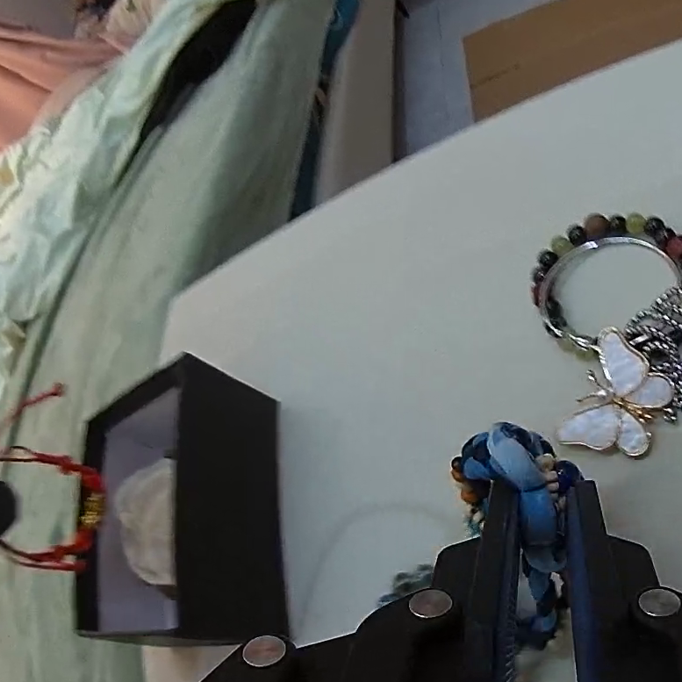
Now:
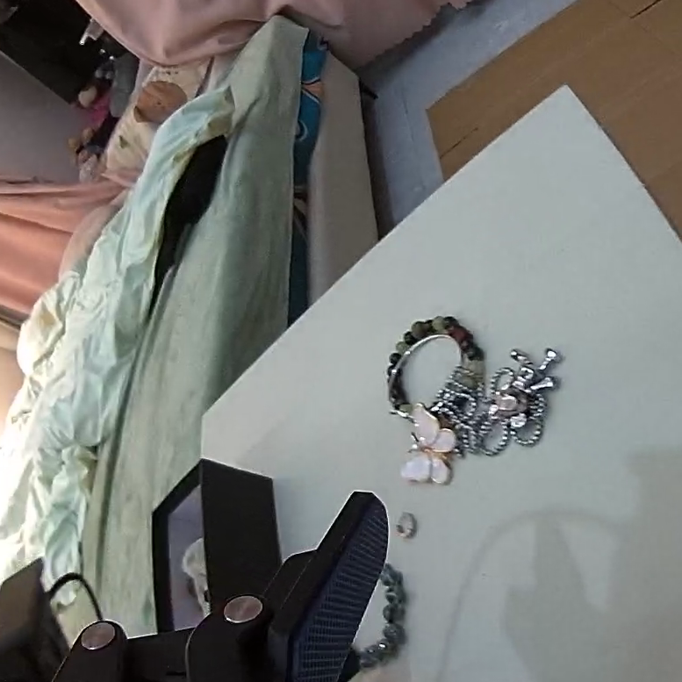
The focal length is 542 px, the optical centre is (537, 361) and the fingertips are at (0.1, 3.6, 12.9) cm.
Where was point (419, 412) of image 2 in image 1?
[607, 343]
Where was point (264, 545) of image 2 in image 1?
[255, 491]
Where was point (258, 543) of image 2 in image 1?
[247, 489]
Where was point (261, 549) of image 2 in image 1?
[250, 498]
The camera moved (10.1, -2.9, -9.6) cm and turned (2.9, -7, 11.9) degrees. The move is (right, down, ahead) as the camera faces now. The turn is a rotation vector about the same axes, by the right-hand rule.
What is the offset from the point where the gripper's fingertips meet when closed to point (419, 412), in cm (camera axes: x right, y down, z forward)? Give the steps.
Same point in image 1: (607, 343)
Lens distortion: small
Without the rotation = (607, 343) rotated by (-2.9, 7, -11.9) degrees = (673, 349)
Shift in x = 673 - 419 = 254 px
Pixels from centre = 673 - 537 = 136 px
Depth = (focal length * move right - pixels from centre * move ahead) / shift = (542 * 10.1 - 136 * (-9.6)) / 254 = (5474.2 - (-1305.6)) / 254 = 6779.8 / 254 = 26.7 cm
Right of the camera = (x - centre x) * depth / focal length = (419 - 537) * 26.7 / 542 = -5.8 cm
Down from the camera = (y - centre y) * depth / focal length = (412 - 361) * 26.7 / 542 = 2.5 cm
Offset = (right, down, depth) - fingertips = (-5.8, 2.5, 26.7) - (0.1, 3.6, 12.9) = (-5.9, -1.1, 13.8) cm
If I closed now, would that point be between the fingertips? no
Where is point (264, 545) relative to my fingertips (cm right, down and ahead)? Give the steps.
Same point in image 1: (255, 491)
Lens distortion: too large to triangulate
Estimated depth ≈ 30.7 cm
Right of the camera ≈ -17.8 cm
Down from the camera ≈ 12.0 cm
Offset = (right, down, depth) - fingertips = (-17.8, 12.0, 30.7) - (0.1, 3.6, 12.9) = (-17.9, 8.4, 17.8) cm
If I closed now, would that point be between the fingertips? no
